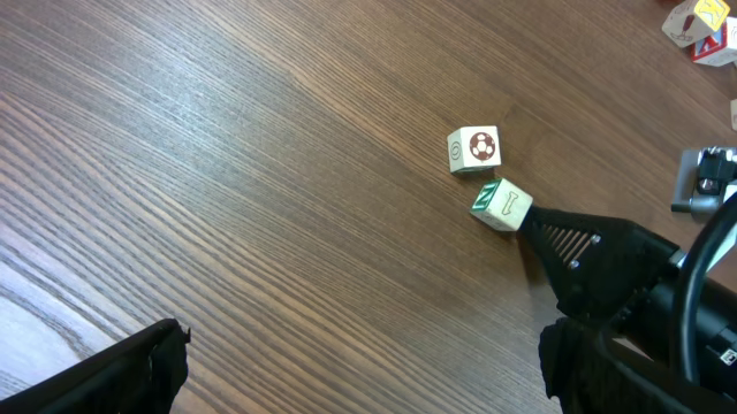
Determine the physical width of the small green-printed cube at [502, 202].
approx. 1.4 inches
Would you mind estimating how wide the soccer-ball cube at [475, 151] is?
approx. 1.5 inches
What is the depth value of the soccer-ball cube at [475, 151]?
approx. 10.9 inches
